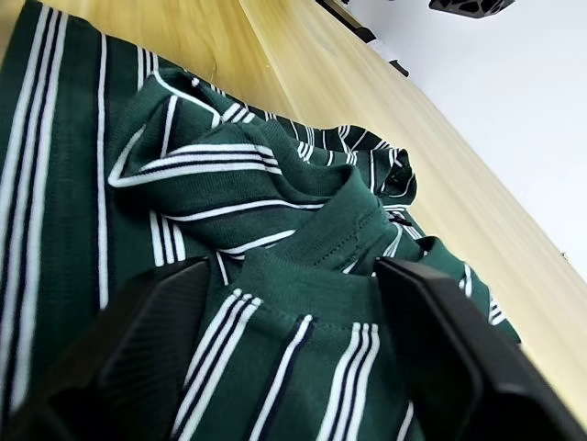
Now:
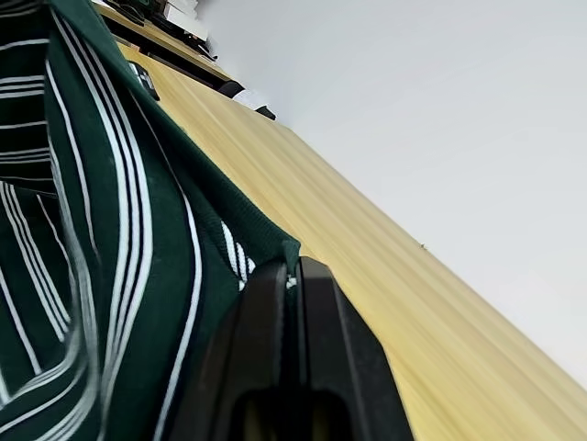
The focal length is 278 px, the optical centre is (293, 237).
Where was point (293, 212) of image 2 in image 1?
[461, 187]
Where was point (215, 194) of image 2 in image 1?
moved
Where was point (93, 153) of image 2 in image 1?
moved
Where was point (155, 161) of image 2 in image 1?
moved
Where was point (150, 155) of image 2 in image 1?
moved
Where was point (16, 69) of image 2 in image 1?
moved
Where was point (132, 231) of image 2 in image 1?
moved
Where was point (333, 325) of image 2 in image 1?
on the gripper
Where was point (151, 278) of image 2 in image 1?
moved
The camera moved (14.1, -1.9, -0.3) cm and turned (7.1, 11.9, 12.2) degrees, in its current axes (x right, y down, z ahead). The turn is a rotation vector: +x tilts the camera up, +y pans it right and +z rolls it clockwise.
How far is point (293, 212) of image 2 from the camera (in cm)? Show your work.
Same point in image 1: (461, 187)
Lens distortion: small
With the camera's turn undone = (461, 187) rotated by (-7.1, -11.9, -12.2) degrees = (379, 200)
Disparity in x = 379 - 293 = 86 px
Pixels from centre = 379 - 293 = 86 px
Depth = (focal length * move right - pixels from centre * move ahead) / disparity = (278 * 14.1 - 86 * (-0.3)) / 86 = (3919.8 - (-25.8)) / 86 = 3945.6 / 86 = 45.9 cm
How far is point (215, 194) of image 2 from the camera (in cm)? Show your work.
Same point in image 1: it moved, so can't triangulate
Depth by eye ≈ 10.3 cm
